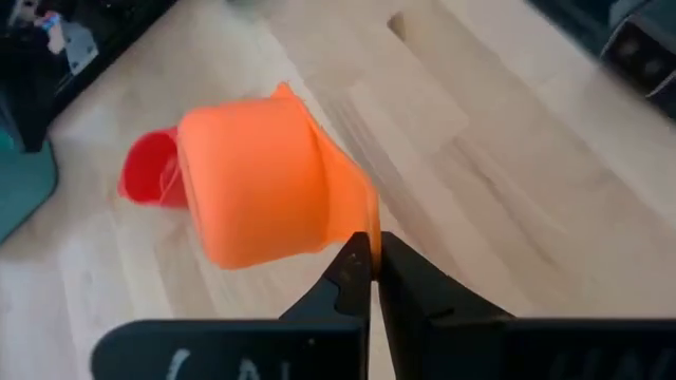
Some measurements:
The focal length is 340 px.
The distance from the camera to the spot at pixel (471, 193) comes out to 25 cm.
Of the two, the spot at pixel (575, 268) and the spot at pixel (24, 333), the one nearest the camera is the spot at pixel (575, 268).
Measured point to point, the spot at pixel (24, 333) and the spot at pixel (575, 268) are 58 cm apart.
The camera sees the spot at pixel (501, 271) at a depth of 23 cm.
